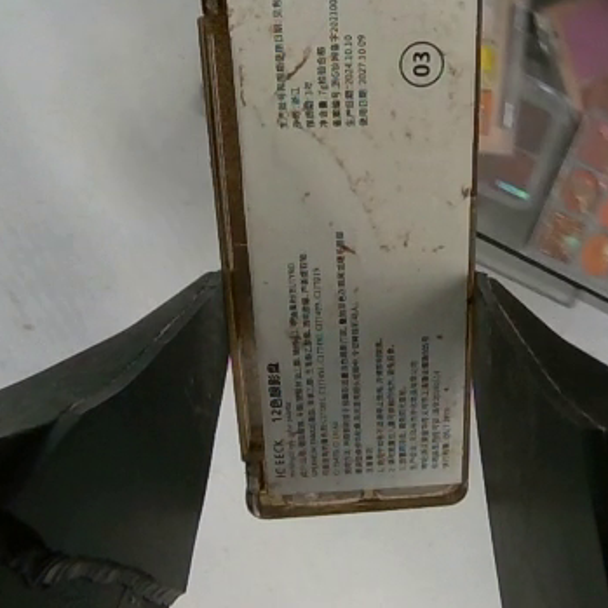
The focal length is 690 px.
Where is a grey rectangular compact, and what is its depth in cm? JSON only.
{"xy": [338, 136], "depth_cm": 12.7}
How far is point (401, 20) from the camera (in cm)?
12.3
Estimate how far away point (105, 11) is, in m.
0.289
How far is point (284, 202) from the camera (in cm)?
13.0
